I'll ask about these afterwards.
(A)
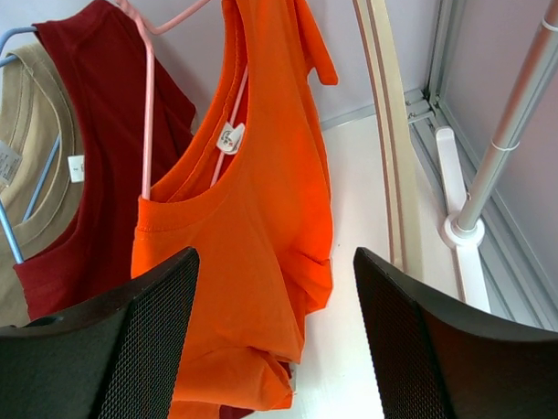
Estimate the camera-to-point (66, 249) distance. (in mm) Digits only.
229
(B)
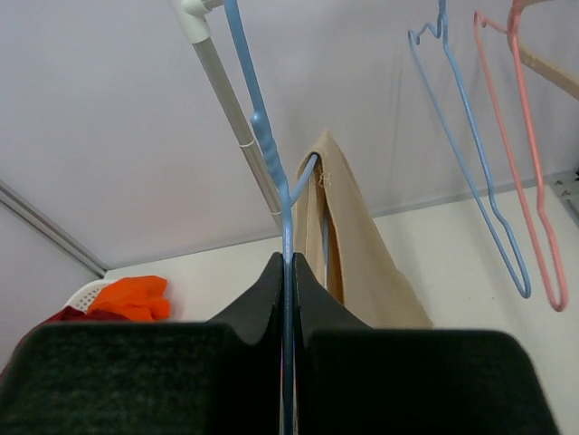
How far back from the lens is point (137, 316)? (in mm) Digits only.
679
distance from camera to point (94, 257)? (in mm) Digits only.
948
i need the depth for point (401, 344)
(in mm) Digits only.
34
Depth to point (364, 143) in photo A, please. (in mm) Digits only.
664
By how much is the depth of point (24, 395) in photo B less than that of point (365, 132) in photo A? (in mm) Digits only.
642
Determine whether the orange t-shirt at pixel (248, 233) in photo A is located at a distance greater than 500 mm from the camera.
no
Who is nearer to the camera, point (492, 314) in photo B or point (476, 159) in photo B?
point (492, 314) in photo B
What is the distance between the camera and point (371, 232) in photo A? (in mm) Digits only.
593
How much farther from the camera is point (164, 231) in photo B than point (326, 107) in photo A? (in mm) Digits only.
186
